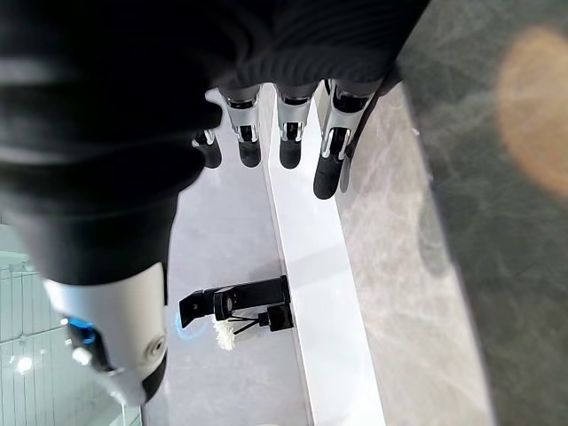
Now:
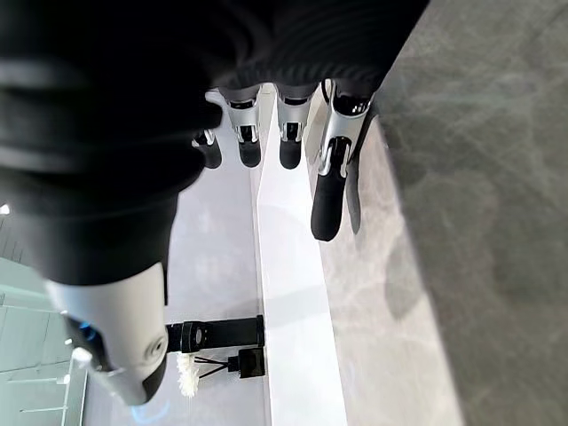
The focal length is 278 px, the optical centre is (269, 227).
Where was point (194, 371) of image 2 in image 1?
[229, 329]
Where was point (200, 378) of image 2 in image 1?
[235, 334]
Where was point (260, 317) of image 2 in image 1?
[284, 277]
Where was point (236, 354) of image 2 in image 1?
[265, 311]
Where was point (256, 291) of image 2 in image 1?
[277, 252]
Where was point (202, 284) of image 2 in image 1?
[225, 250]
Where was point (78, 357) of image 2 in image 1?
on the gripper
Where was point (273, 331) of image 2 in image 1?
[298, 291]
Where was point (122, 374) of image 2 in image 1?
on the gripper
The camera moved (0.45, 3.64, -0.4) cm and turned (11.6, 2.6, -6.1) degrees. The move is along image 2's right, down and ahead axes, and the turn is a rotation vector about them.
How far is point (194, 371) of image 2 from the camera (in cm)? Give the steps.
In image 1: (229, 329)
Lens distortion: small
Corrected for the turn = (229, 329) rotated by (-11.6, -2.6, 6.1) degrees = (196, 394)
Disparity in y = 394 - 371 = 23 px
Pixels from centre = 394 - 227 = 167 px
Depth = (focal length * move down - pixels from centre * move ahead) / disparity = (278 * 3.64 - 167 * (-0.4)) / 23 = (1011.92 - (-66.8)) / 23 = 1078.72 / 23 = 46.9 cm
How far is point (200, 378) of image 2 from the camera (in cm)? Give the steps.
In image 1: (235, 334)
Lens distortion: small
Corrected for the turn = (235, 334) rotated by (-11.6, -2.6, 6.1) degrees = (202, 401)
Disparity in y = 401 - 378 = 23 px
Pixels from centre = 401 - 227 = 174 px
Depth = (focal length * move down - pixels from centre * move ahead) / disparity = (278 * 3.64 - 174 * (-0.4)) / 23 = (1011.92 - (-69.6)) / 23 = 1081.52 / 23 = 47.0 cm
